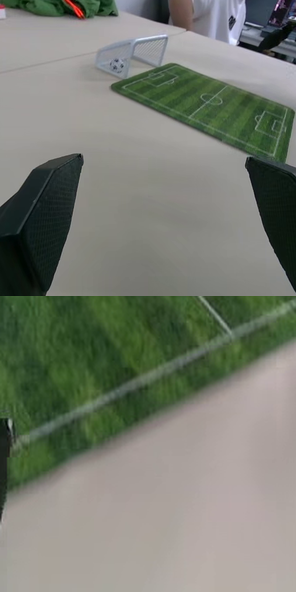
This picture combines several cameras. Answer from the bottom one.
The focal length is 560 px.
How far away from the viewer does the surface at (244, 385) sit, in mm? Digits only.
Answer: 171
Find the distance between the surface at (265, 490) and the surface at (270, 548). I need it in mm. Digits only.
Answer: 16
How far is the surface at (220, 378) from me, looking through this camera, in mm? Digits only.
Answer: 172
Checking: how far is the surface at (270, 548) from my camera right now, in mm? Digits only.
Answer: 148
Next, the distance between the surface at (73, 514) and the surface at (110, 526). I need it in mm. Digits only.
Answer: 11
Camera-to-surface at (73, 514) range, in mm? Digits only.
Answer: 155
